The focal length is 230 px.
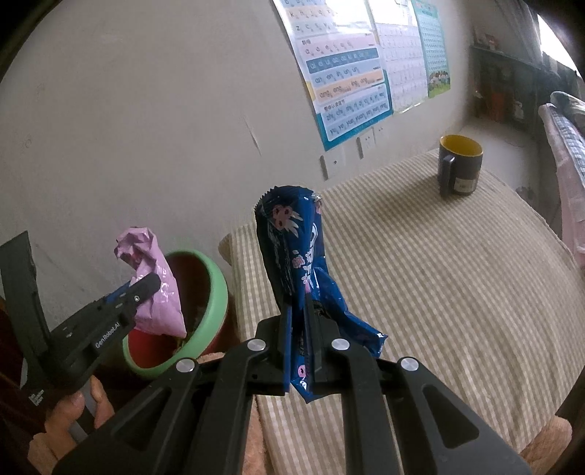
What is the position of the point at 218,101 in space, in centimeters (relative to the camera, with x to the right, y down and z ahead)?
(-16.4, -31.7, 39.7)

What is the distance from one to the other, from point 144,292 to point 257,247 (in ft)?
0.75

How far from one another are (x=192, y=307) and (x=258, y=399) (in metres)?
0.33

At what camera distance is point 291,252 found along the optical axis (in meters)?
0.11

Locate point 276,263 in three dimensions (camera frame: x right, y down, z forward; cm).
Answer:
(-0.9, 0.9, 11.9)

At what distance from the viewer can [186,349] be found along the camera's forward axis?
247 millimetres

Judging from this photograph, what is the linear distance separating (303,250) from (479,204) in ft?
1.22

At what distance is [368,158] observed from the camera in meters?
0.77

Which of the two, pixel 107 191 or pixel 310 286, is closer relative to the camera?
pixel 310 286

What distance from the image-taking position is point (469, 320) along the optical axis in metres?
0.20

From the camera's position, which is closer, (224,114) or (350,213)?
(350,213)

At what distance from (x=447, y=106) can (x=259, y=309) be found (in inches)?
61.50

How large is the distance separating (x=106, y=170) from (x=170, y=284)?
0.34 m

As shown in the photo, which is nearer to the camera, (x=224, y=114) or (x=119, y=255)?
(x=119, y=255)

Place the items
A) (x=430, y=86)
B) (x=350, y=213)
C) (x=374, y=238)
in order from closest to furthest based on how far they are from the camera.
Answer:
1. (x=374, y=238)
2. (x=350, y=213)
3. (x=430, y=86)

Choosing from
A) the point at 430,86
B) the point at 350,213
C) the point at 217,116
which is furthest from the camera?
the point at 430,86

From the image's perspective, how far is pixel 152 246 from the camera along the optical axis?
209 mm

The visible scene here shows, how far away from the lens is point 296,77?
461 millimetres

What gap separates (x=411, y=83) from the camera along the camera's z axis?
69.7 cm

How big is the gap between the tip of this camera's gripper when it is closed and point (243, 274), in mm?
227

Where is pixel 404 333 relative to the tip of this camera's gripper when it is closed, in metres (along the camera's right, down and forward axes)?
(0.126, 0.063, 0.091)

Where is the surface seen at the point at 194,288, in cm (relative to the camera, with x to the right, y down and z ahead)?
(-21.6, 9.3, 45.2)

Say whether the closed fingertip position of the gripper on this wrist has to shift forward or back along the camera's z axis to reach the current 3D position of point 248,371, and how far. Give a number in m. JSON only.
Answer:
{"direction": "back", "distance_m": 0.063}

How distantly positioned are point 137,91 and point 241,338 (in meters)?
0.49

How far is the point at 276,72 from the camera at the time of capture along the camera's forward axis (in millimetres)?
426

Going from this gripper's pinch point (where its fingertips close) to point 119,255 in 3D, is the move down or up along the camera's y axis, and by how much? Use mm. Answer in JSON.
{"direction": "up", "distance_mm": 25}

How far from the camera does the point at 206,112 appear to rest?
1.303ft
